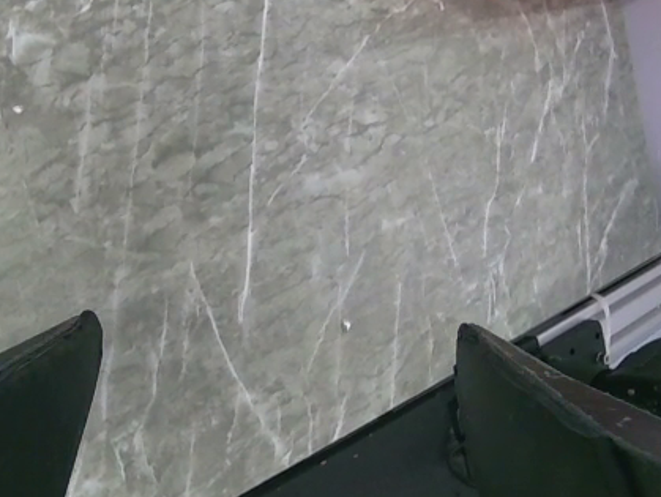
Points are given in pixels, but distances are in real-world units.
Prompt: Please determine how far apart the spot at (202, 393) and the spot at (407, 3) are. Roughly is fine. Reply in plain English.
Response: Estimated: 0.32 m.

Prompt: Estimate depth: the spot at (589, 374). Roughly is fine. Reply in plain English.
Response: The spot at (589, 374) sits about 0.51 m away.

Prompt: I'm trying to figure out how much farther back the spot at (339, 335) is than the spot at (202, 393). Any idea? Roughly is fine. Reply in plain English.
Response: About 0.06 m.

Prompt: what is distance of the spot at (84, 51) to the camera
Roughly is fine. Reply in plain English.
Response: Its depth is about 0.33 m.

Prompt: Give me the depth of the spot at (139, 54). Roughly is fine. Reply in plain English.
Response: I'd estimate 0.35 m.

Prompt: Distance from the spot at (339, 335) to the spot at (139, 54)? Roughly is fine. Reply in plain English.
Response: Roughly 0.22 m in a straight line.

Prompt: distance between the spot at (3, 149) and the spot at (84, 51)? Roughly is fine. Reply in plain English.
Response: Roughly 0.07 m in a straight line.

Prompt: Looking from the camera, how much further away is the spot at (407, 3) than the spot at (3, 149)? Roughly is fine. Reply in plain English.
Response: 0.16 m behind.

